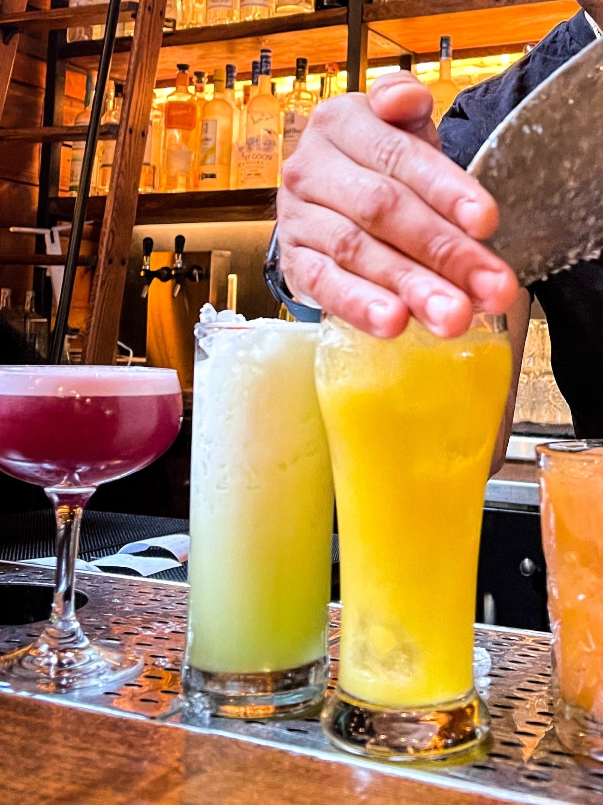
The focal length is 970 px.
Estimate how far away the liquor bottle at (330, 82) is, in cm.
289.3
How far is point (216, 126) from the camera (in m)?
2.97
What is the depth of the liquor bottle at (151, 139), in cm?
312.5
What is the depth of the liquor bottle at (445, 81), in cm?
258.6
